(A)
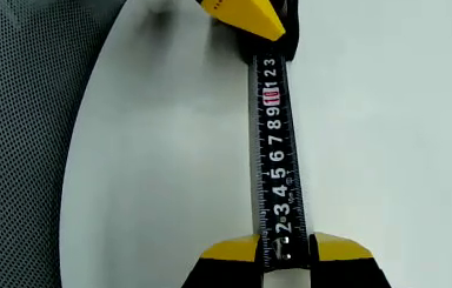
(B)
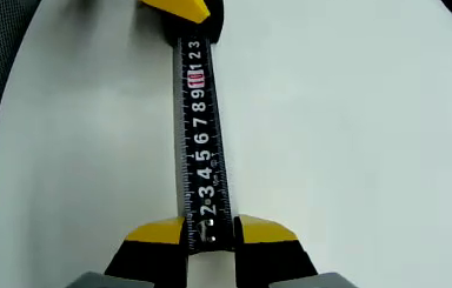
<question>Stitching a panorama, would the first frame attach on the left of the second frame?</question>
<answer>yes</answer>
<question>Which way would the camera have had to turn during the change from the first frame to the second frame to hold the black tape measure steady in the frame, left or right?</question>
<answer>left</answer>
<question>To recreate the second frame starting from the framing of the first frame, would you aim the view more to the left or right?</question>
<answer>right</answer>
